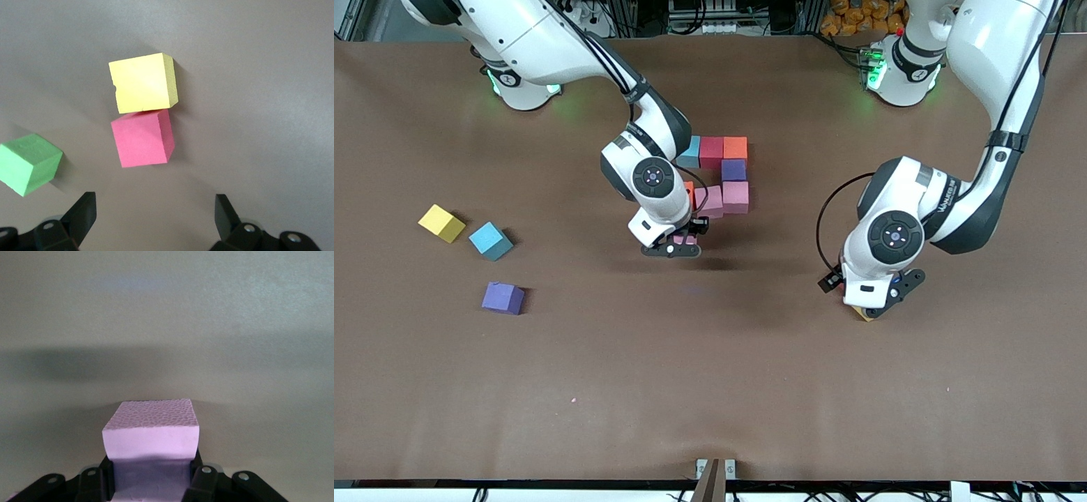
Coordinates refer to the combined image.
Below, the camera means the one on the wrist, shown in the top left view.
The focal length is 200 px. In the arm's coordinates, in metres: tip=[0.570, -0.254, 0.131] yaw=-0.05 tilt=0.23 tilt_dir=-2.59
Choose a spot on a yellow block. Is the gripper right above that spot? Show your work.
Yellow block: pixel (144, 82)
Spot straight below the gripper: (179, 150)
Gap right in the picture ≈ -0.029 m
Gap up in the picture ≈ 0.096 m
Picture right, in the arm's axes = (cos(yaw), sin(yaw)) = (cos(-0.05), sin(-0.05)) = (0.999, -0.050)
Picture up, in the arm's axes = (-sin(yaw), cos(yaw)) = (0.050, 0.999)
Move = gap right · picture right + gap up · picture up = -0.029 · (0.999, -0.050) + 0.096 · (0.050, 0.999) = (-0.024, 0.097) m
New position = tip + move = (0.570, -0.254) + (-0.024, 0.097) = (0.546, -0.157) m
Distance to move = √((-0.024)² + 0.097²) = 0.100 m
Lined up (within 0.02 m)? 0.100 ≥ 0.02, so no
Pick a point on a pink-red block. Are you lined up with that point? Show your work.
Pink-red block: pixel (142, 138)
Spot straight below the gripper: (179, 150)
Gap right in the picture ≈ -0.035 m
Gap up in the picture ≈ 0.032 m
Picture right, in the arm's axes = (cos(yaw), sin(yaw)) = (cos(-0.05), sin(-0.05)) = (0.999, -0.050)
Picture up, in the arm's axes = (-sin(yaw), cos(yaw)) = (0.050, 0.999)
Move = gap right · picture right + gap up · picture up = -0.035 · (0.999, -0.050) + 0.032 · (0.050, 0.999) = (-0.033, 0.034) m
New position = tip + move = (0.570, -0.254) + (-0.033, 0.034) = (0.537, -0.220) m
Distance to move = √((-0.033)² + 0.034²) = 0.047 m
Lined up (within 0.02 m)? 0.047 ≥ 0.02, so no
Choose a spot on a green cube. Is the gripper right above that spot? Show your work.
Green cube: pixel (29, 162)
Spot straight below the gripper: (179, 150)
Gap right in the picture ≈ -0.207 m
Gap up in the picture ≈ -0.009 m
Picture right, in the arm's axes = (cos(yaw), sin(yaw)) = (cos(-0.05), sin(-0.05)) = (0.999, -0.050)
Picture up, in the arm's axes = (-sin(yaw), cos(yaw)) = (0.050, 0.999)
Move = gap right · picture right + gap up · picture up = -0.207 · (0.999, -0.050) + (-0.009) · (0.050, 0.999) = (-0.207, 0.001) m
New position = tip + move = (0.570, -0.254) + (-0.207, 0.001) = (0.363, -0.253) m
Distance to move = √((-0.207)² + 0.001²) = 0.207 m
Lined up (within 0.02 m)? 0.207 ≥ 0.02, so no
